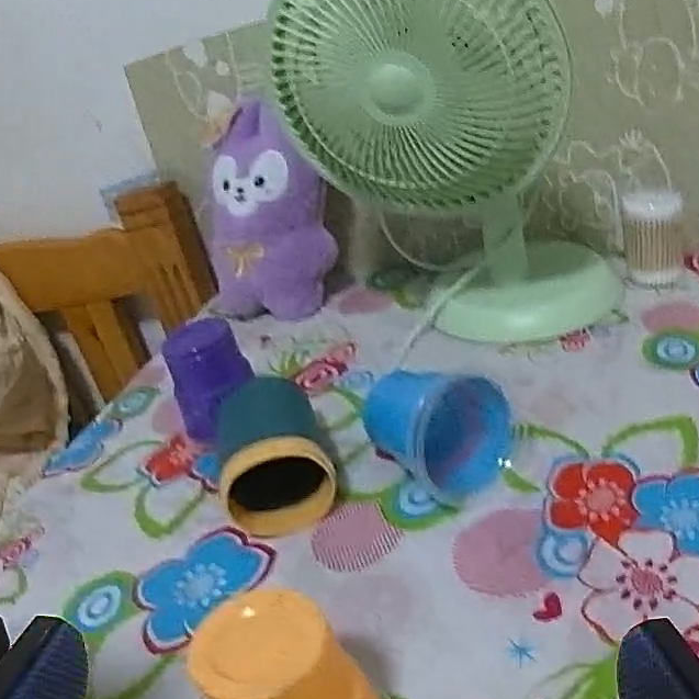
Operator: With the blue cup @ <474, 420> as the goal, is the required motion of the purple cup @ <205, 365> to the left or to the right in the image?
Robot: right
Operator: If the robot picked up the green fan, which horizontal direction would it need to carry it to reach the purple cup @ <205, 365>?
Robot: left
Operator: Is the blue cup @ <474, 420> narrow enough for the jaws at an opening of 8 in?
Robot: Yep
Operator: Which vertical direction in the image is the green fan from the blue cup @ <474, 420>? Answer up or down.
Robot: up
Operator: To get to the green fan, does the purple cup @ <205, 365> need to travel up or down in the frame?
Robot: up
